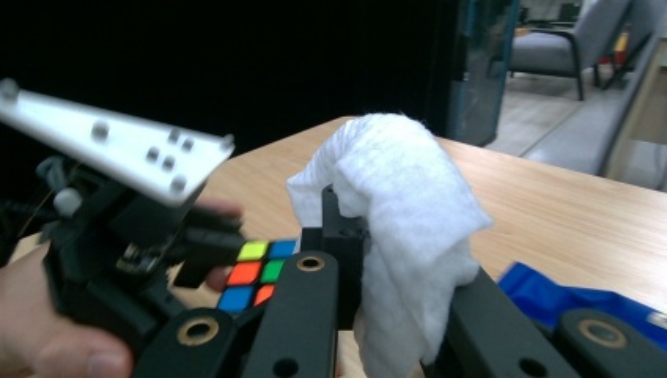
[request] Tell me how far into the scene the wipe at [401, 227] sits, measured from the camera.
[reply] Estimated at 0.07 m.
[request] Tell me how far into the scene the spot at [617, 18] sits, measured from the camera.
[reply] Estimated at 2.64 m.
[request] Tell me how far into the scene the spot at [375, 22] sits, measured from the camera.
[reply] Estimated at 1.31 m.
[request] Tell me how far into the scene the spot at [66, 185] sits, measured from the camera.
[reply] Estimated at 0.17 m.
